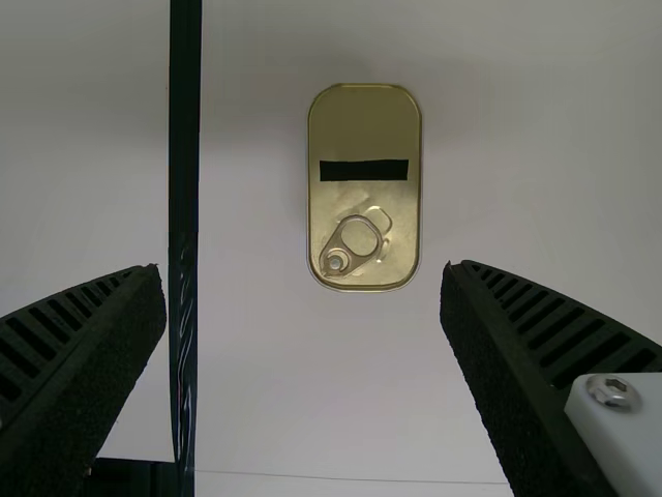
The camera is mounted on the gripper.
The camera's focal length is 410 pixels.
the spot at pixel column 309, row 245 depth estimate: 20.3cm
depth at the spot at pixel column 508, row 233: 24.8cm
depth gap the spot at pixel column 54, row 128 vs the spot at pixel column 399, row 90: 4.8cm
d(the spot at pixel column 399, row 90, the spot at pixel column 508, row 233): 11.4cm
